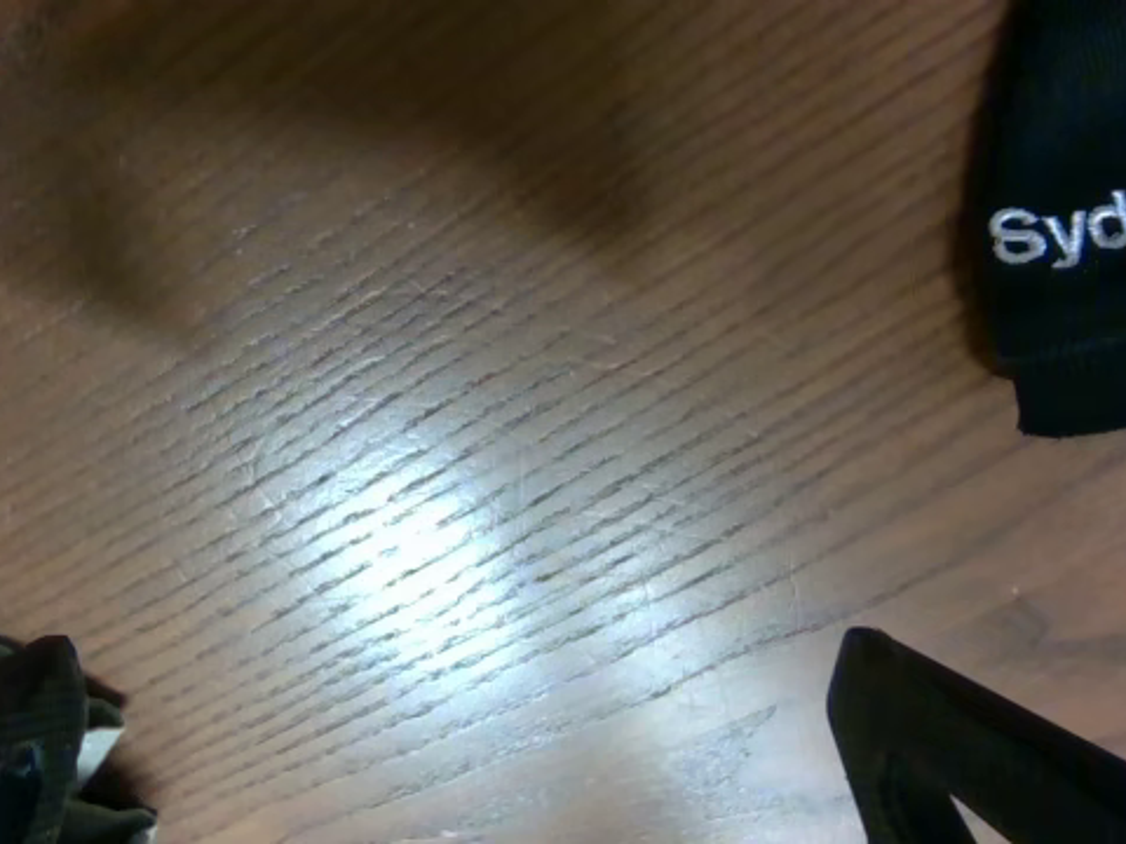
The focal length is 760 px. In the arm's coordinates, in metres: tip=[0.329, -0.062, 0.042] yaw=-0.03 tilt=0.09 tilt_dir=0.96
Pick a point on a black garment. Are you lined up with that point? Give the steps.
Black garment: pixel (1091, 165)
Spot straight below the gripper: (437, 506)
Error right in the image ≈ 0.101 m
Error up in the image ≈ 0.062 m
Image right, in the arm's axes = (cos(yaw), sin(yaw)) = (cos(-0.03), sin(-0.03)) = (1.000, -0.030)
Image up, in the arm's axes = (-sin(yaw), cos(yaw)) = (0.030, 1.000)
Move = error right * image right + error up * image up = 0.101 * (1.000, -0.030) + 0.062 * (0.030, 1.000) = (0.103, 0.059) m
Goal = tip + move = (0.329, -0.062) + (0.103, 0.059) = (0.432, -0.003) m
Distance to move = sqrt(0.103^2 + 0.059^2) = 0.119 m
Lined up (within 0.02 m)? 0.119 >= 0.02, so no
